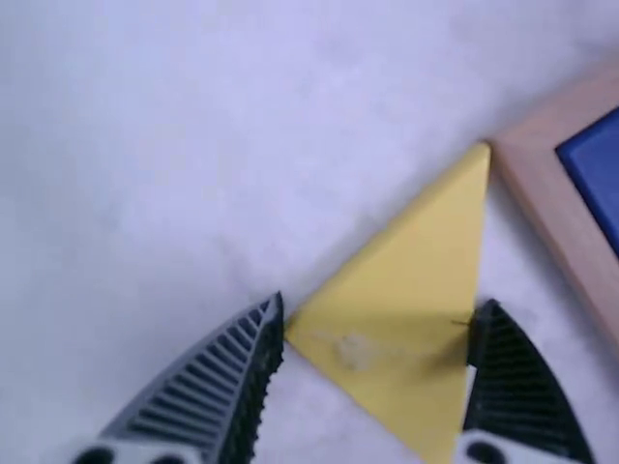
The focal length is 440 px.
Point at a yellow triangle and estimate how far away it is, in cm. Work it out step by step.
Location: (381, 329)
Edge pixels: (321, 290), (473, 305)
Apparent size = √((473 - 321)² + (305 - 290)²) = 153 px
Physical size ≈ 4.1 cm
Distance = focal length × physical size / apparent size = 440 × 4.1 / 153 = 11.8 cm
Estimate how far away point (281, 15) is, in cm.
10.2
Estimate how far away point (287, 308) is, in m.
0.127
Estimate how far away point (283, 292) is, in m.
0.126
